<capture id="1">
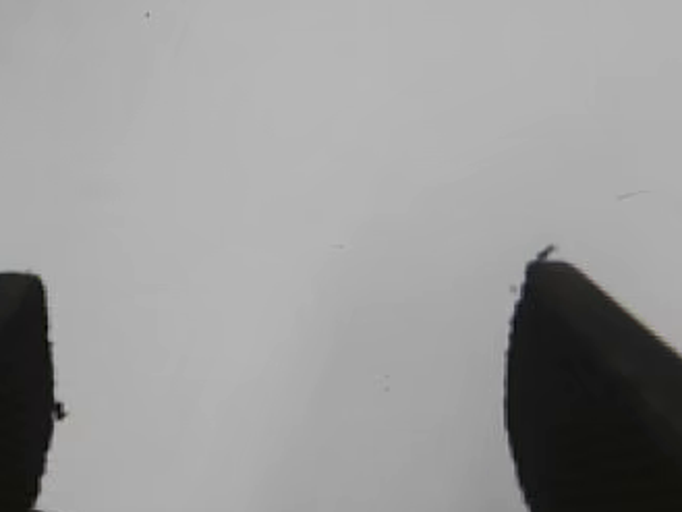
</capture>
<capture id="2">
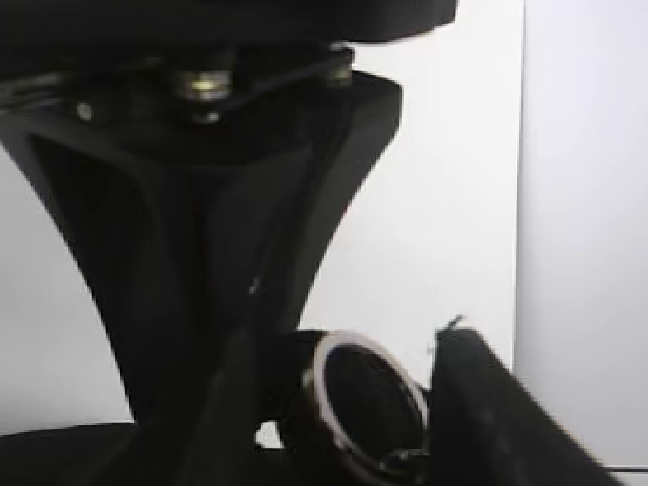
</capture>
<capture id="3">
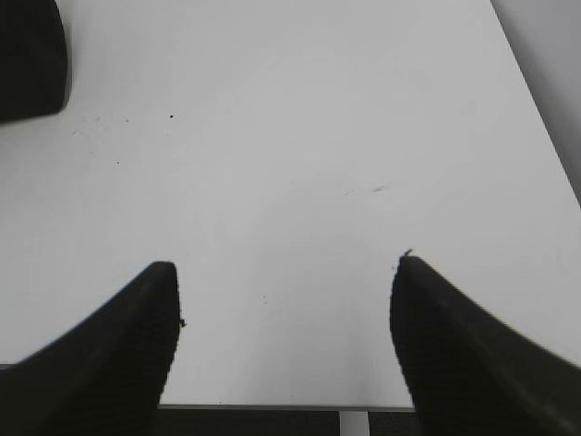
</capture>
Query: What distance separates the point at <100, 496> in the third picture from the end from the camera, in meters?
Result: 0.331
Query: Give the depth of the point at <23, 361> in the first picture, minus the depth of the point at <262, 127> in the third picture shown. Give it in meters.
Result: -0.329
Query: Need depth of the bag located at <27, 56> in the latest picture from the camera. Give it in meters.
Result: 0.408
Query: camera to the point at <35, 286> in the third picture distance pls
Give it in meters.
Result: 0.352
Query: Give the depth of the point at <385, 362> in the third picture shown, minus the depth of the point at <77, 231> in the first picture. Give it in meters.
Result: -0.053
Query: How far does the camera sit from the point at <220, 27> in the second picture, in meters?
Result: 0.107
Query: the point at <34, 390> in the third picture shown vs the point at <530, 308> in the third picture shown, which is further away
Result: point at <530, 308> in the third picture shown
